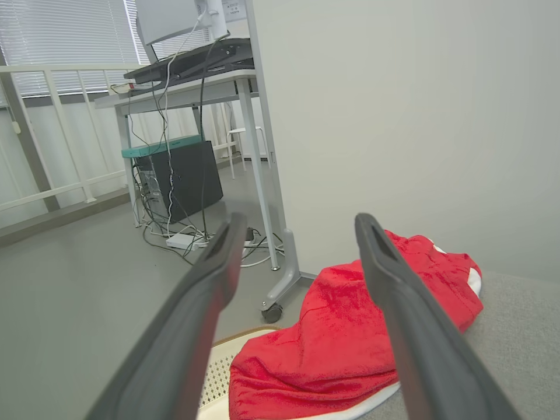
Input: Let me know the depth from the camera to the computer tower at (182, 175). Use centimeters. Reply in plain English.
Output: Along the camera's viewing axis, the computer tower at (182, 175) is 186.0 centimetres out.
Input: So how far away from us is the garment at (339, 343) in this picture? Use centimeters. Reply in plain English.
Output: In this image, the depth of the garment at (339, 343) is roughly 30.2 centimetres.
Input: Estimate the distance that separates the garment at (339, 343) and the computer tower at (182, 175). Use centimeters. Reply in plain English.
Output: The direct distance between the garment at (339, 343) and the computer tower at (182, 175) works out to 173.6 centimetres.
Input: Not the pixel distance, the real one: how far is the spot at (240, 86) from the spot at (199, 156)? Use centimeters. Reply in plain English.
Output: The spot at (240, 86) and the spot at (199, 156) are 100.8 centimetres apart.
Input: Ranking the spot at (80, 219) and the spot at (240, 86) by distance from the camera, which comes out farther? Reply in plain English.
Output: Between the spot at (80, 219) and the spot at (240, 86), the one lying at greater depth is the spot at (80, 219).
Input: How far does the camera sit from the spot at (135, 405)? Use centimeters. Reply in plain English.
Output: Seen from the camera, the spot at (135, 405) lies at a depth of 5.3 centimetres.
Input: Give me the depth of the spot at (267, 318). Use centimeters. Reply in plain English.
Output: The camera is separated from the spot at (267, 318) by 98.2 centimetres.
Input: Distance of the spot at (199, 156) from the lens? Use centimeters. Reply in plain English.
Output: The spot at (199, 156) has a depth from the camera of 187.5 centimetres.
